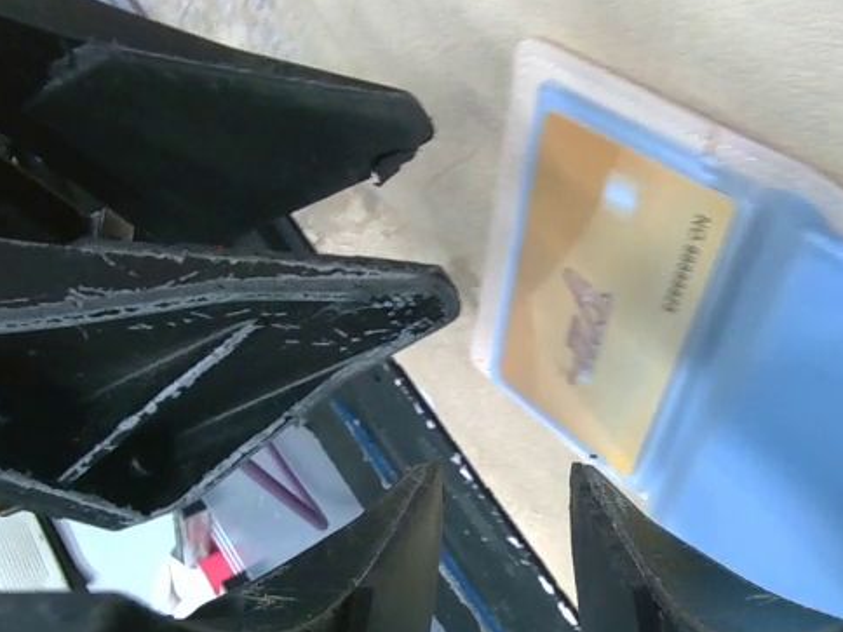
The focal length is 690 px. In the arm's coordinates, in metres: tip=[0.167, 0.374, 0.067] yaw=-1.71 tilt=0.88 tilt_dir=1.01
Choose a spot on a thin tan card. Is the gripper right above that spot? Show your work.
Thin tan card: at (624, 235)
Spot straight below the gripper: (658, 389)
Gap right in the image ≈ -0.013 m
Gap up in the image ≈ 0.039 m
Image right, in the arm's axes = (cos(yaw), sin(yaw)) = (cos(-1.71), sin(-1.71)) = (-0.139, -0.990)
Image up, in the arm's axes = (-sin(yaw), cos(yaw)) = (0.990, -0.139)
Move = gap right · image right + gap up · image up = -0.013 · (-0.139, -0.990) + 0.039 · (0.990, -0.139) = (0.040, 0.007) m
New position = tip + move = (0.167, 0.374) + (0.040, 0.007) = (0.207, 0.381) m
Length of the move = √(0.040² + 0.007²) = 0.041 m
Lined up (within 0.02 m)? 0.041 ≥ 0.02, so no
